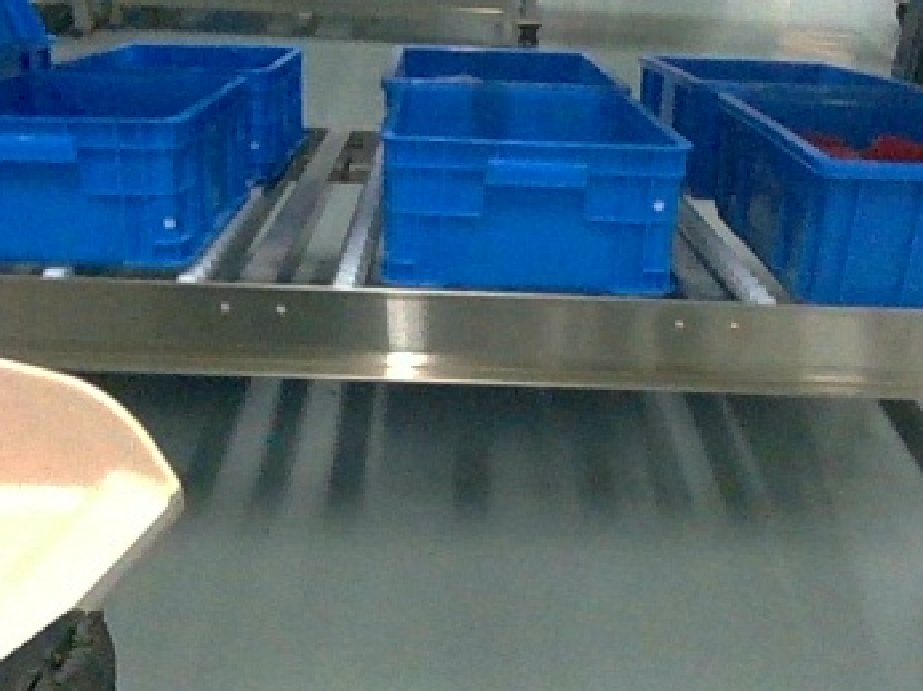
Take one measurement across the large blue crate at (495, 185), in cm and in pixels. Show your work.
Physical size ≈ 30.0 cm
Opposite edges: (386, 182), (679, 192)
Size in the image = √((679 − 386)² + (192 − 182)²) = 293 px
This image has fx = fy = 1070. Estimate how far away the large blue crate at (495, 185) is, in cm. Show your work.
Depth = focal length × physical size ÷ size in the image = 1070 × 30.0 ÷ 293 = 109.6 cm
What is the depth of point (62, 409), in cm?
28.8
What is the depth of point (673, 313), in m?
1.099
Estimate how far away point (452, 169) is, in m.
1.085
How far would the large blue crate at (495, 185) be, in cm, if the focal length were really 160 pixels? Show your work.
Depth = focal length × physical size ÷ size in the image = 160 × 30.0 ÷ 293 = 16.4 cm
